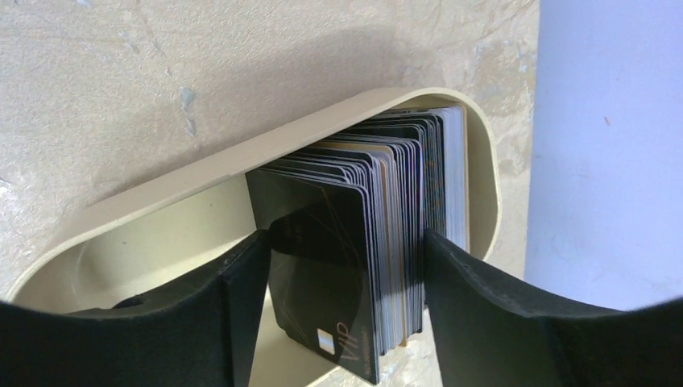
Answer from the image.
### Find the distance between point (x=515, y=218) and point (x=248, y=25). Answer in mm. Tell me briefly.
In the real scene, point (x=515, y=218) and point (x=248, y=25) are separated by 207 mm, point to point.

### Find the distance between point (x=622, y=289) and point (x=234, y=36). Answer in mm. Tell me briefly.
In the real scene, point (x=622, y=289) and point (x=234, y=36) are separated by 304 mm, point to point.

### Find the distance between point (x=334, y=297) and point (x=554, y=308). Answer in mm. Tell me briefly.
In the real scene, point (x=334, y=297) and point (x=554, y=308) are separated by 79 mm, point to point.

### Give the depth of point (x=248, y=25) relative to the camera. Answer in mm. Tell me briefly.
Looking through the camera, point (x=248, y=25) is about 139 mm away.

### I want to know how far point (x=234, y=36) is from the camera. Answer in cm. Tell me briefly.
Point (x=234, y=36) lies at roughly 13.8 cm from the camera.

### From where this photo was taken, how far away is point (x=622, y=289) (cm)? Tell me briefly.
The camera sees point (x=622, y=289) at a depth of 25.5 cm.

